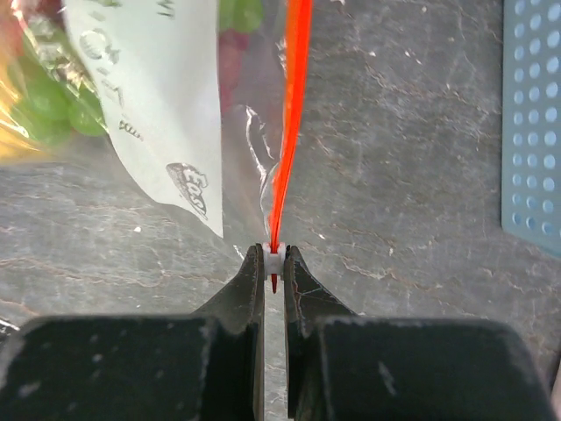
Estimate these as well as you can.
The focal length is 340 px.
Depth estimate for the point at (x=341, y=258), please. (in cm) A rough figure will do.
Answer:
28 cm.
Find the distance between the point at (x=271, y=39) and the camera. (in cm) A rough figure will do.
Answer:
25 cm.
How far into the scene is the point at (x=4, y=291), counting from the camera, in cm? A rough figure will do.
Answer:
28 cm.
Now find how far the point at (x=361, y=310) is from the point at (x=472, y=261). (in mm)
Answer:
103 mm.
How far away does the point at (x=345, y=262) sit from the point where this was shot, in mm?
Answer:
284 mm.
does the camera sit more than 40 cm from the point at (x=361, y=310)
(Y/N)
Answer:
N.
